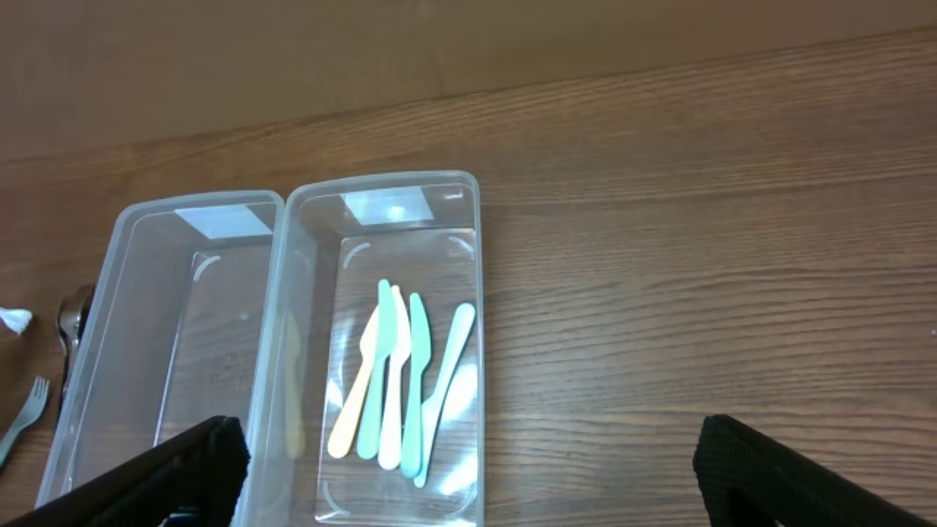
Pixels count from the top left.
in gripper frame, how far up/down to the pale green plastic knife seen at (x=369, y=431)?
Down 26.5 cm
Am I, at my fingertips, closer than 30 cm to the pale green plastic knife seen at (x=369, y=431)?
No
